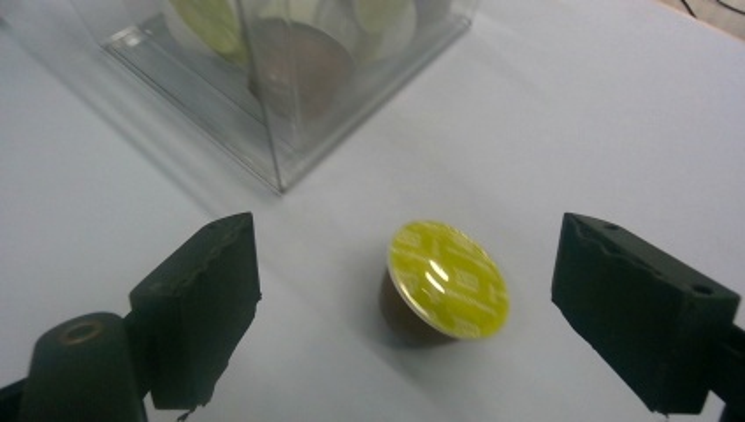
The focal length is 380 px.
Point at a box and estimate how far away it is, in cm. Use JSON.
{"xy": [282, 80], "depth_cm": 15.4}
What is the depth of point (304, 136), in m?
0.206
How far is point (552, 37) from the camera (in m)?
0.274
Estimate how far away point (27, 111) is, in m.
0.205
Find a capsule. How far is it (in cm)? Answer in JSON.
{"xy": [448, 280], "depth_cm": 14.5}
